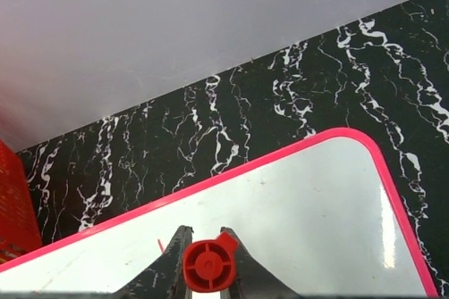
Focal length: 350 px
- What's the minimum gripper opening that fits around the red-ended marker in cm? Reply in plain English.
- Somewhere near 1.4 cm.
